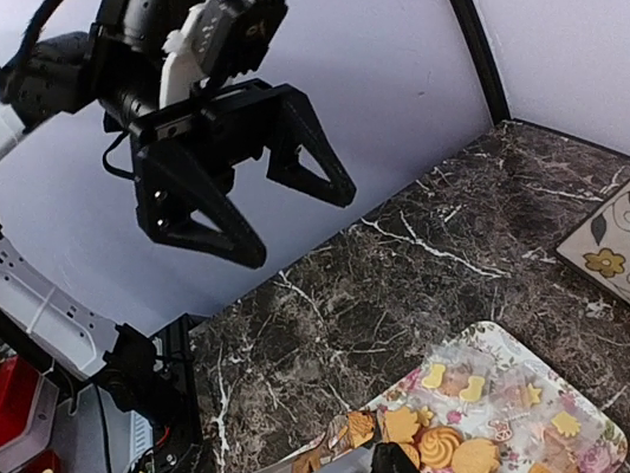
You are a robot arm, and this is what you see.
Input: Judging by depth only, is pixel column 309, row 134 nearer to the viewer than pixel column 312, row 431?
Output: Yep.
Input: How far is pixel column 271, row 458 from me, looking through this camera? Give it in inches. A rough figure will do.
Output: 16
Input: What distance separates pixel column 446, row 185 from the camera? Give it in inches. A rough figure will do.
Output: 25
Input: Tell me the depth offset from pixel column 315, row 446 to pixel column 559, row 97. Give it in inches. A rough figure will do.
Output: 8
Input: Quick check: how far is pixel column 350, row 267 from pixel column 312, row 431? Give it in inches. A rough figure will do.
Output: 10
